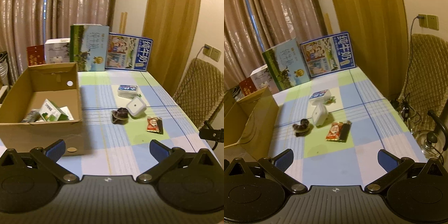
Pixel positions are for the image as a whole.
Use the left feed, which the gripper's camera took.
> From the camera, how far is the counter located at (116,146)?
It's roughly 36.2 cm from the lens.
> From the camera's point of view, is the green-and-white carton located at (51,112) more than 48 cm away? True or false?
false
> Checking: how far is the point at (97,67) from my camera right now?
It's about 71.2 cm away.
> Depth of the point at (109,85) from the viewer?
The point at (109,85) sits about 62.3 cm away.
